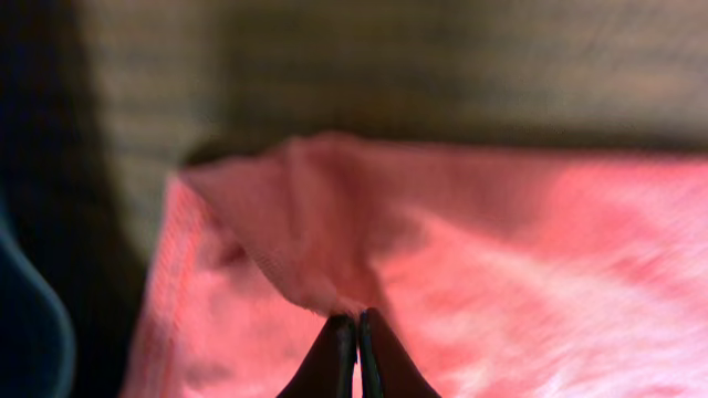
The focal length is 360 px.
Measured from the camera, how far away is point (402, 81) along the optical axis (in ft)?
0.320

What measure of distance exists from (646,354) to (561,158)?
72 millimetres

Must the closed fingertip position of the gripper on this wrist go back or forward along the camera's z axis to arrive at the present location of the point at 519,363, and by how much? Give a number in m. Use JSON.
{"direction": "forward", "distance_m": 0.023}

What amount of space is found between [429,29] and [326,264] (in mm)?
71

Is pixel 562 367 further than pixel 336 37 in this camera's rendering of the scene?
Yes

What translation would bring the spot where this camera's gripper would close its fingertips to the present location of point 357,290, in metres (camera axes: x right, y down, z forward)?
(0.001, -0.006, 0.015)

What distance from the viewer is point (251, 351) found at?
0.375 feet

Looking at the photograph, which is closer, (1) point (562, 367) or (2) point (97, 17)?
(2) point (97, 17)

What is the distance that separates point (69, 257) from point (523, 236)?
141mm

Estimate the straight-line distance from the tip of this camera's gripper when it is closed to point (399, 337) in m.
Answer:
0.028

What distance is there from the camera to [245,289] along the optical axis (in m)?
0.110

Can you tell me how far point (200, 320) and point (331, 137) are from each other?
7.0 cm

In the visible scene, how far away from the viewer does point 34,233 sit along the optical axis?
110 millimetres

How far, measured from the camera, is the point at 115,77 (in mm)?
98

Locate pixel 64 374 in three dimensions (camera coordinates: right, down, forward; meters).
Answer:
(-0.078, 0.047, 0.095)

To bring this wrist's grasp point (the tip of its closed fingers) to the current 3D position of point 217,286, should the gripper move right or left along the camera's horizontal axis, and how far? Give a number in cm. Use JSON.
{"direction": "left", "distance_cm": 4.2}

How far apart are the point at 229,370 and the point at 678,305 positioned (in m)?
0.143

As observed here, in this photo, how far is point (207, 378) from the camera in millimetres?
117

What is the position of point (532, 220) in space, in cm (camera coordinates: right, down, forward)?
(5.1, 0.6, 10.5)

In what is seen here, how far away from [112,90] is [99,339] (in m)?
0.083

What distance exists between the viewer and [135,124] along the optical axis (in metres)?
0.101

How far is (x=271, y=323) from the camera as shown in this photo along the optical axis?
11.2 centimetres

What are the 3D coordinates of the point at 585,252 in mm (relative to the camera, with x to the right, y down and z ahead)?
(68, 16, 106)

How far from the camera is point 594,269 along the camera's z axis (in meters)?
0.107

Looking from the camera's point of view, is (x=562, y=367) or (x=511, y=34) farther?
(x=562, y=367)
